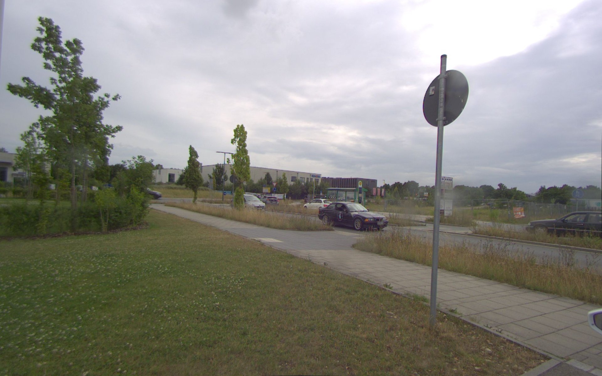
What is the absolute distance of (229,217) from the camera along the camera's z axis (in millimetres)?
17631

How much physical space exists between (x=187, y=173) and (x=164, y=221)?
18.2 m

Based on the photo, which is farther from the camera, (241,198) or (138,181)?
(241,198)

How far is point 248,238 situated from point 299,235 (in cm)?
290

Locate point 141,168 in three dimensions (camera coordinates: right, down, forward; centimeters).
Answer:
(-687, -89, 1311)

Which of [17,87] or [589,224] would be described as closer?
[17,87]

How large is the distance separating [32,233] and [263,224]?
27.4ft

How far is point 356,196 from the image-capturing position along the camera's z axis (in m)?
31.6

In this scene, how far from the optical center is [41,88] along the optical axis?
352 inches

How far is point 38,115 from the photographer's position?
8.46 m

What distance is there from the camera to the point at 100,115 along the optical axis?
16.3 meters

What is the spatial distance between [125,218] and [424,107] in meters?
10.5

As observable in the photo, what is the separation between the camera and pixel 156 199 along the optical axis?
38478 mm

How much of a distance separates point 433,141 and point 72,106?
37.9ft

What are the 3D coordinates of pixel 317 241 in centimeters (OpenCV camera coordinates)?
(46, 162, 1025)

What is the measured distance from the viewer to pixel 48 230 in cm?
871

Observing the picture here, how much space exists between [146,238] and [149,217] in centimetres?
642

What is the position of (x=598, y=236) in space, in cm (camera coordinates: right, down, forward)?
(1098, 164, 1148)

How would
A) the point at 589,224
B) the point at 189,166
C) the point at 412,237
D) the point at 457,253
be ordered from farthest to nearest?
the point at 189,166 > the point at 589,224 > the point at 412,237 > the point at 457,253

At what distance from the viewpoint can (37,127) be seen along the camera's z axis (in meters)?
9.50

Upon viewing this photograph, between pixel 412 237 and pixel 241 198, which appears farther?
pixel 241 198

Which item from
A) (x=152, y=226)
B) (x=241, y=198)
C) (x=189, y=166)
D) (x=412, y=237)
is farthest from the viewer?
(x=189, y=166)

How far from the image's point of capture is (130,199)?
1056 centimetres
